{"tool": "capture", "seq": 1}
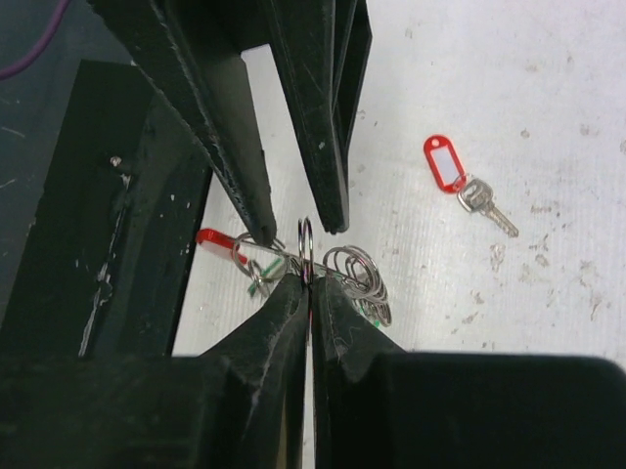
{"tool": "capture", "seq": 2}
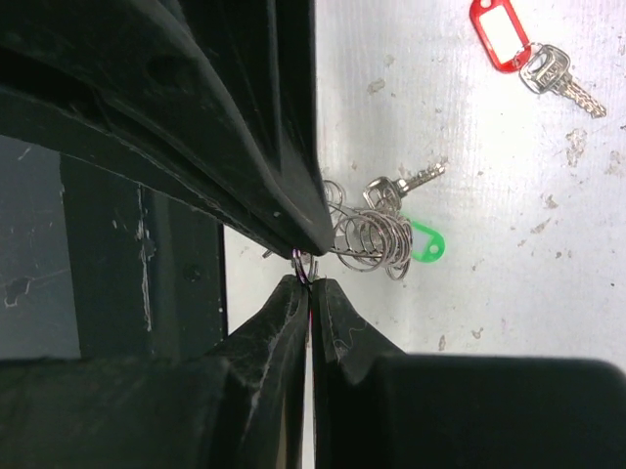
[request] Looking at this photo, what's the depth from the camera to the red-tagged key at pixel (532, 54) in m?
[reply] 0.241
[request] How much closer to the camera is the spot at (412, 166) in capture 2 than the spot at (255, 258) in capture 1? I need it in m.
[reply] 0.054
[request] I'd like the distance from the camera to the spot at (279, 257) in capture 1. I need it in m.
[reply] 0.320
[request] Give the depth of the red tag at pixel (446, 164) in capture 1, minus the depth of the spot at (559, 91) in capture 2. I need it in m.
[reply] 0.086
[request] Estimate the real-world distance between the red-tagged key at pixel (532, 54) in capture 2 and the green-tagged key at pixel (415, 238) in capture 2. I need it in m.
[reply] 0.128
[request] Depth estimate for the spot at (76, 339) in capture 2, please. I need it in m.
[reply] 0.361
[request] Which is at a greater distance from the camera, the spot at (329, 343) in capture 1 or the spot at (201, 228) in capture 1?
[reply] spot at (201, 228) in capture 1
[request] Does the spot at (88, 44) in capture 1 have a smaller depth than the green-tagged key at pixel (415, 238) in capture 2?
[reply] No
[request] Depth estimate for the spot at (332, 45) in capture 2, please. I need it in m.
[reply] 0.269
